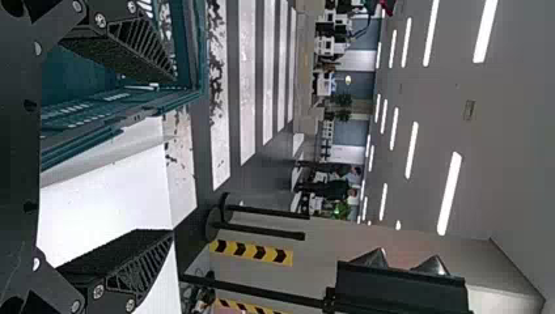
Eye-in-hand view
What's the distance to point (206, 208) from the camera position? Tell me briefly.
Looks like 2.53 m.
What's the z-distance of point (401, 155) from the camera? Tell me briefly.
7.00 m from the camera.
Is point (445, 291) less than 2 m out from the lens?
yes
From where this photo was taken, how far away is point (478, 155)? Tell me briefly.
Close to 3.23 m.
